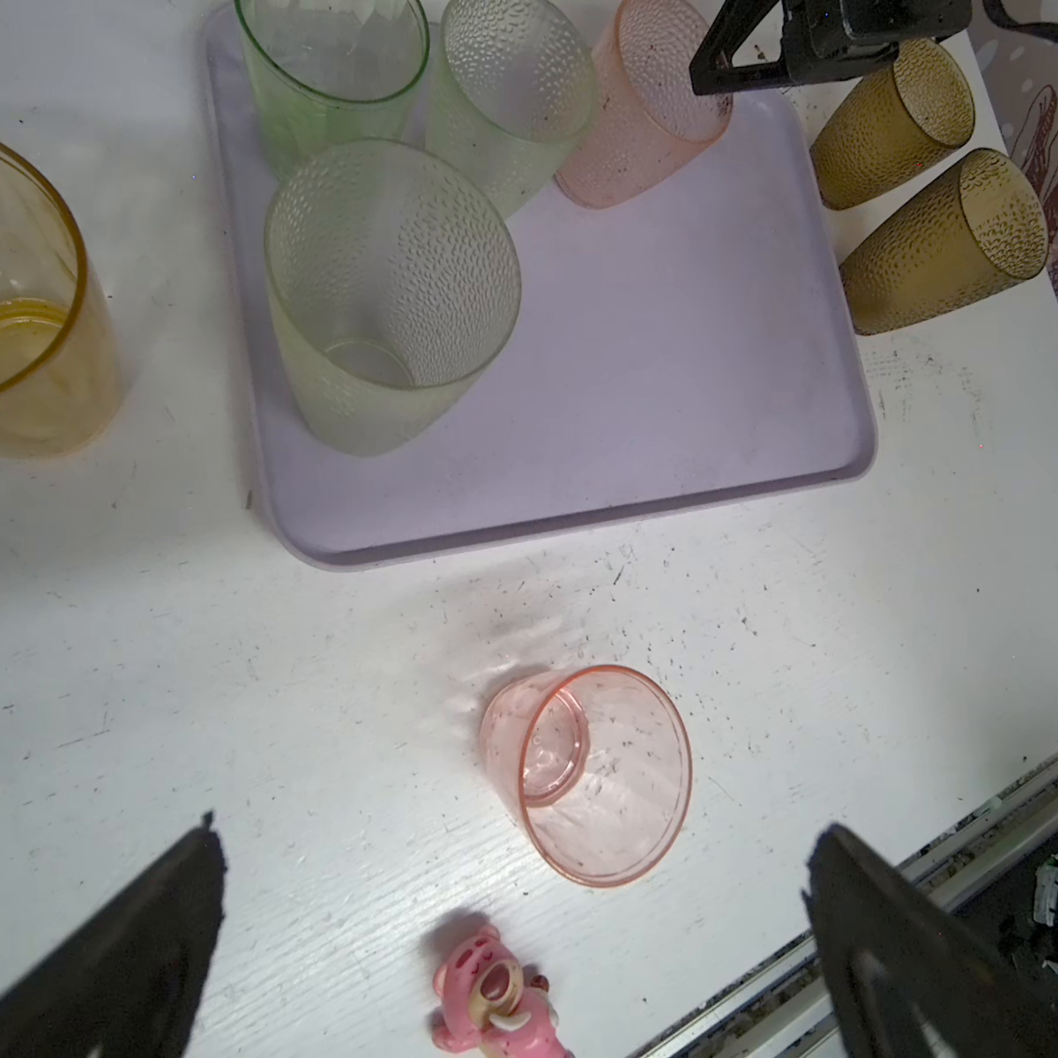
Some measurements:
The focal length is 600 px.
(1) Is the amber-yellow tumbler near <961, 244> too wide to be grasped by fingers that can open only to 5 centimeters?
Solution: yes
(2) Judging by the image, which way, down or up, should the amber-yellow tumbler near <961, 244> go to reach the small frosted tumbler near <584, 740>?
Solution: down
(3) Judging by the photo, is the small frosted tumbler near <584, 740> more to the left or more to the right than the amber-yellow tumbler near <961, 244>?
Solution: left
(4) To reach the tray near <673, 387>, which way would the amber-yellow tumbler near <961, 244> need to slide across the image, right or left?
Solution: left
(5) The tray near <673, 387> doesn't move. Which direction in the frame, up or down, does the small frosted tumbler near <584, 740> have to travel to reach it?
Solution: up
